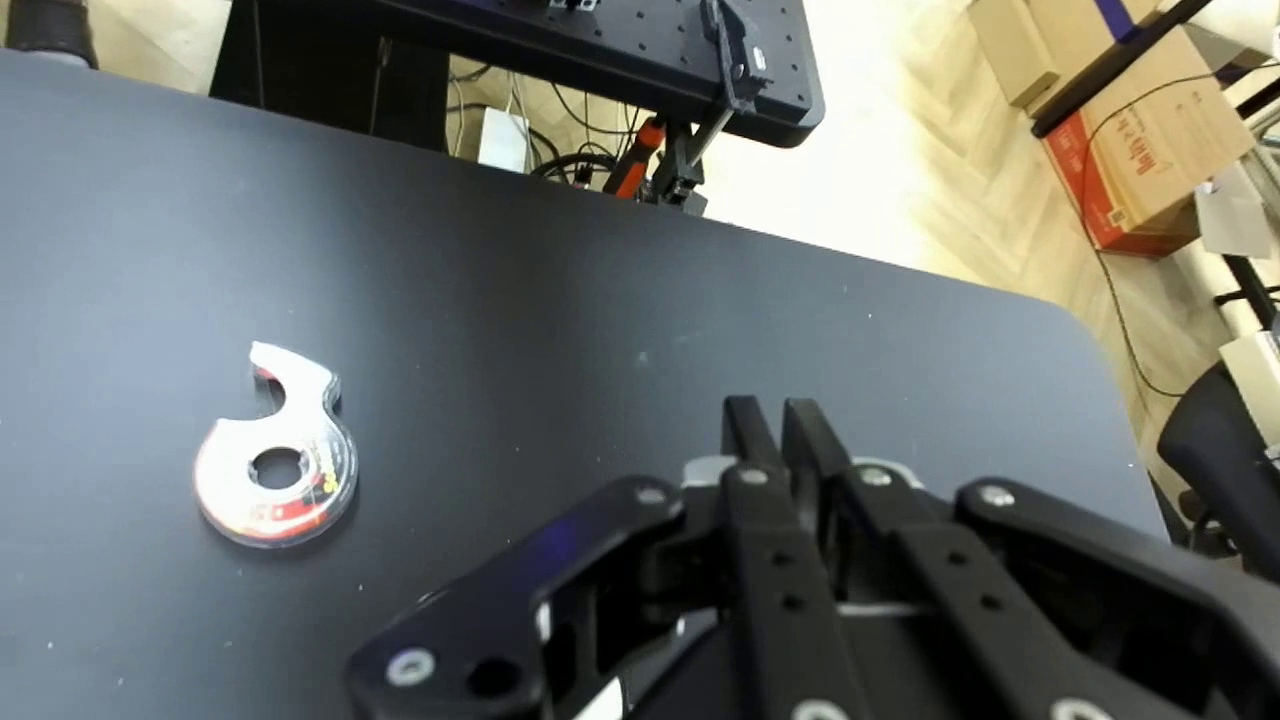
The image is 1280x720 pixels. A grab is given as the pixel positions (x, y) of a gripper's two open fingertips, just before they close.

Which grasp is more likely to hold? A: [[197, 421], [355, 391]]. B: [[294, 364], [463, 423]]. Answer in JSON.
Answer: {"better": "A", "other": "finger_hits_object"}

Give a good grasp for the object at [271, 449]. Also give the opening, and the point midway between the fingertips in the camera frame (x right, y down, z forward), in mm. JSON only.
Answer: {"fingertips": [[191, 427], [383, 480]], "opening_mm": 86, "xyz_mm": [-164, 42, 340]}

